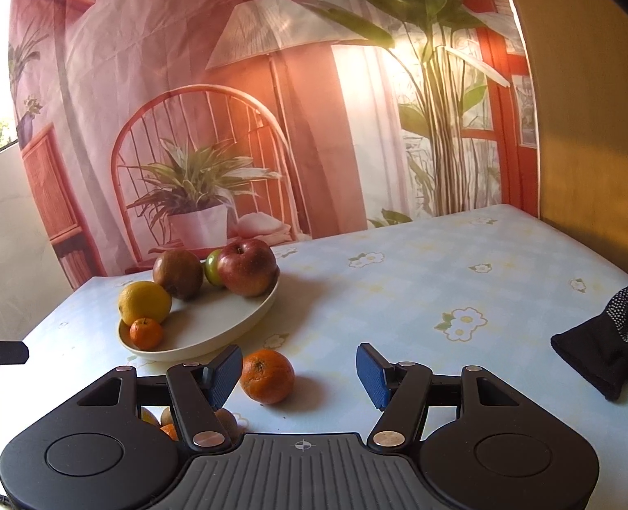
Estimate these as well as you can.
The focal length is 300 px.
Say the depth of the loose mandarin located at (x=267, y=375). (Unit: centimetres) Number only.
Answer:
19.0
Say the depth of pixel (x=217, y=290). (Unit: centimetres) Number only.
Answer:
37.8
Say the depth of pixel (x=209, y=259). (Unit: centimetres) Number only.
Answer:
37.3
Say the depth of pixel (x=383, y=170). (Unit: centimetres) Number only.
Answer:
55.1
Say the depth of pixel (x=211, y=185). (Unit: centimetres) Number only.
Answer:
57.0
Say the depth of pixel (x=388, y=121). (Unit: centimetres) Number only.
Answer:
51.0
